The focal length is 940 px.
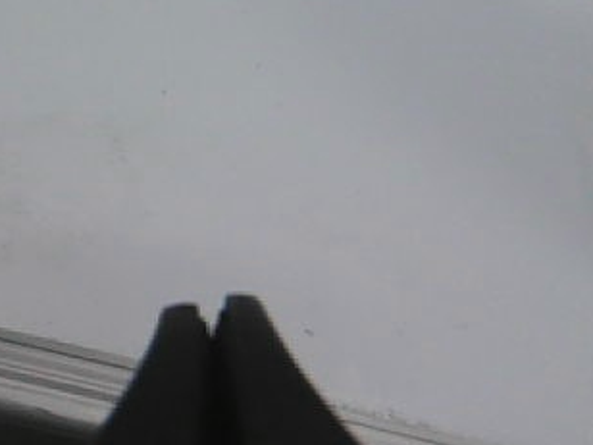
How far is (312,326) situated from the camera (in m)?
0.246

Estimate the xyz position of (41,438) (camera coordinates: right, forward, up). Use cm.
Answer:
(-6.4, 23.9, -5.3)

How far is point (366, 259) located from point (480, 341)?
0.114 feet

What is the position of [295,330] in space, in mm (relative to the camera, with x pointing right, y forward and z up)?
(0, 245, -27)

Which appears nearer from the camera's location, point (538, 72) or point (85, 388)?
point (85, 388)

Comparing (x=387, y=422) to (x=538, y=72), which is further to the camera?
(x=538, y=72)

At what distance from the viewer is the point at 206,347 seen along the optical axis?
10.1cm

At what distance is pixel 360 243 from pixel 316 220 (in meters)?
0.013

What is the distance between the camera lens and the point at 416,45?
0.262 metres

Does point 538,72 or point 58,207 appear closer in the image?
point 58,207

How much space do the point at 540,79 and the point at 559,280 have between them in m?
0.054

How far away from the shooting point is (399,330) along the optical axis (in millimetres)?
248

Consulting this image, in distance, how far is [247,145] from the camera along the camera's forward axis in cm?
25.2

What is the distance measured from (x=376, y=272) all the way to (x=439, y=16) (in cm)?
7.4

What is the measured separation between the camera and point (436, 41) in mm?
263

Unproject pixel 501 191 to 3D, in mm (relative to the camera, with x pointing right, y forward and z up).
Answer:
(54, 257, 9)

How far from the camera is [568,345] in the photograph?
0.826 ft

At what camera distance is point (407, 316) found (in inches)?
9.79

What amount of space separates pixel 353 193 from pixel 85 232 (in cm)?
7.1

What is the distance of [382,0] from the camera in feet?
0.862

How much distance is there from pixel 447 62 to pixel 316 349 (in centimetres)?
8.6
